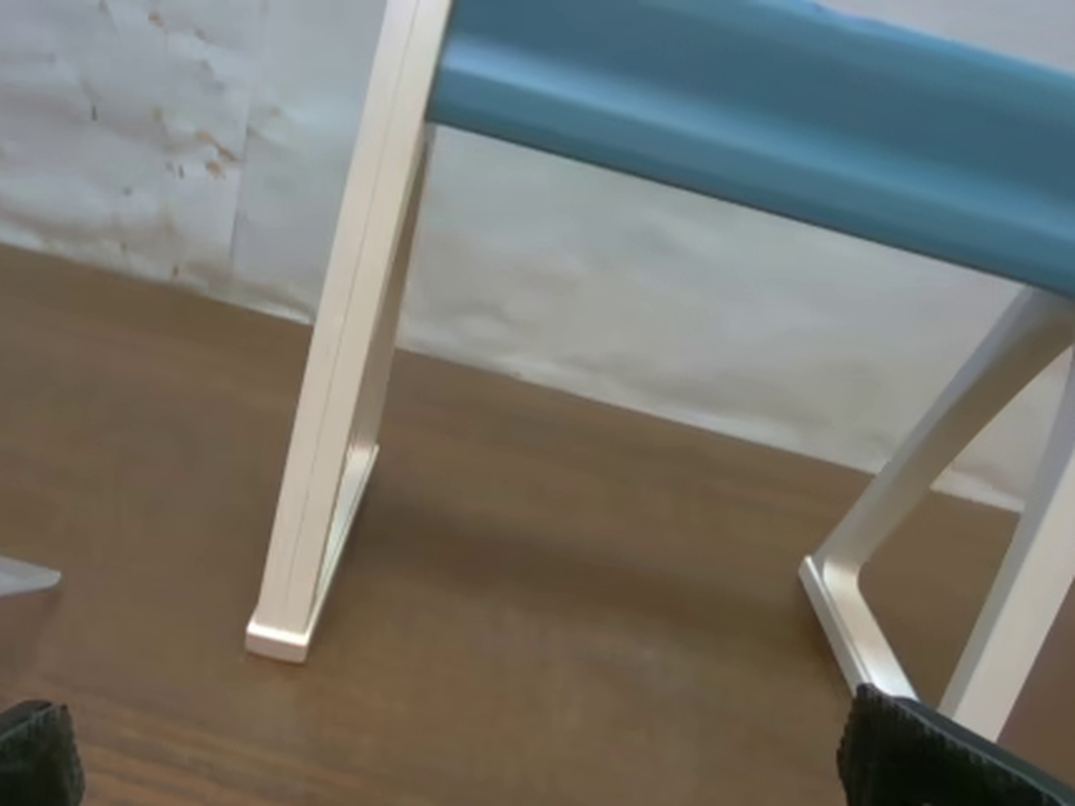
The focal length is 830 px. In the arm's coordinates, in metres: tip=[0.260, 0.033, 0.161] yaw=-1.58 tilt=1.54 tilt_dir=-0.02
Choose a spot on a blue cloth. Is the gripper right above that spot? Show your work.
Blue cloth: at (779, 104)
Spot straight below the gripper: below the picture
Gap right in the picture ≈ 0.093 m
Gap up in the picture ≈ 0.237 m
Picture right, in the arm's axes = (cos(yaw), sin(yaw)) = (cos(-1.58), sin(-1.58)) = (-0.009, -1.000)
Picture up, in the arm's axes = (-sin(yaw), cos(yaw)) = (1.000, -0.009)
Move = gap right × picture right + gap up × picture up = 0.093 × (-0.009, -1.000) + 0.237 × (1.000, -0.009) = (0.236, -0.095) m
New position = tip + move = (0.260, 0.033) + (0.236, -0.095) = (0.496, -0.062) m
Length of the move = √(0.236² + (-0.095)²) = 0.254 m
Lined up (within 0.02 m)? 0.254 ≥ 0.02, so no
